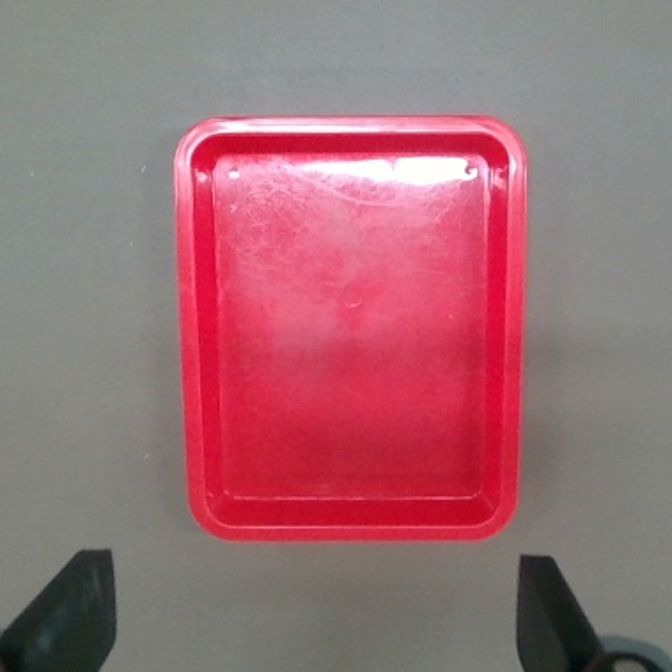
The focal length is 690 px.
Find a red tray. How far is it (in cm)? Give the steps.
Location: (353, 247)
Endpoints: (349, 119), (349, 538)
Apparent size = 538 - 119 = 419 px
True size ≈ 32.8 cm
Distance = focal length · true size / apparent size = 690 · 32.8 / 419 = 54.0 cm
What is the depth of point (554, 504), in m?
0.577
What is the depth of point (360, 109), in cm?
53.5
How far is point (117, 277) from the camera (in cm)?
55.5
